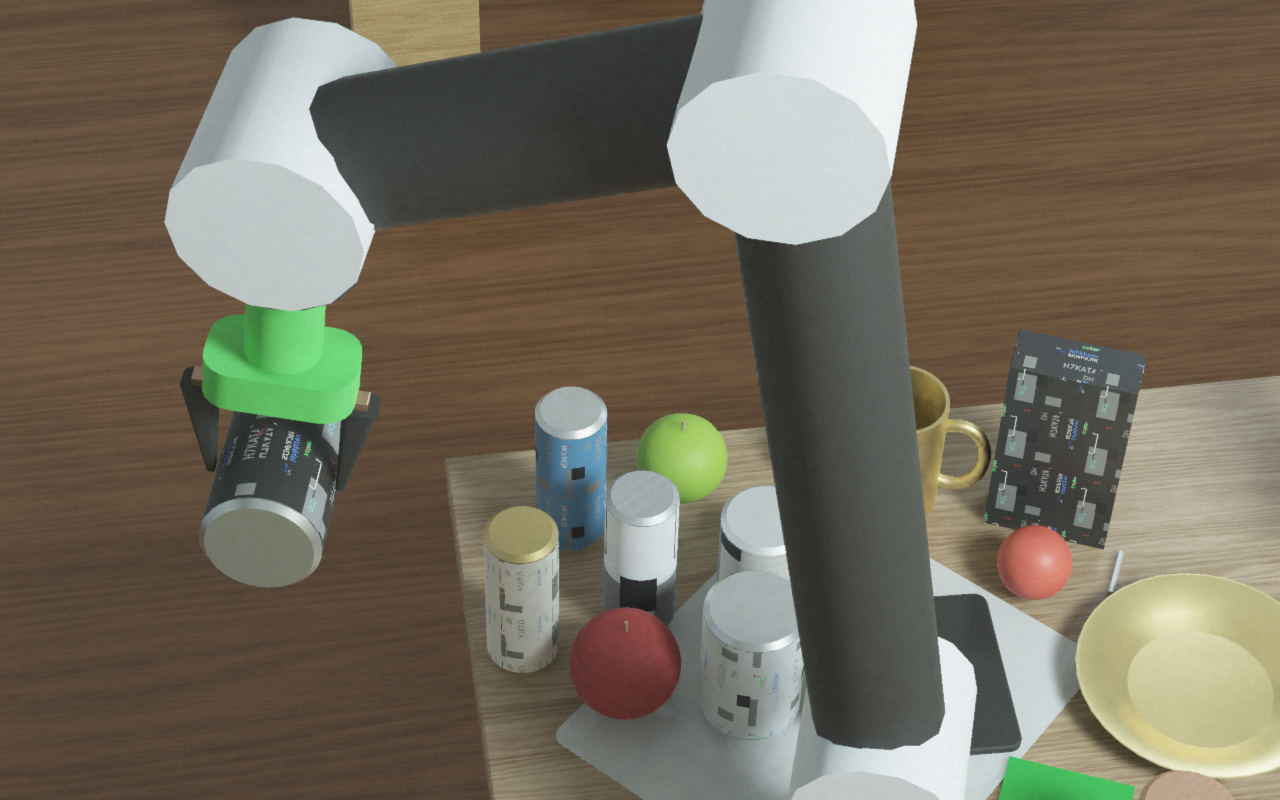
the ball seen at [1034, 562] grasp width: 5 cm.
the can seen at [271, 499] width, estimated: 7 cm.
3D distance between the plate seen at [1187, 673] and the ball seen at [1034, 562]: 14 cm.
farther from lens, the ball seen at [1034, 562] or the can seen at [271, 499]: The ball.
